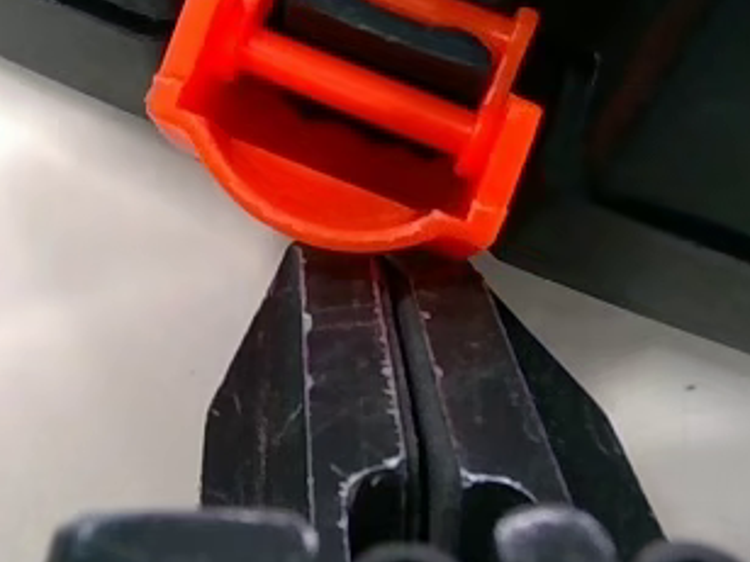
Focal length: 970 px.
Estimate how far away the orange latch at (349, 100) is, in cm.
6.9
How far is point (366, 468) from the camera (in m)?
0.061
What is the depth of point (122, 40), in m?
0.093
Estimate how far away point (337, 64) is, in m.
0.072
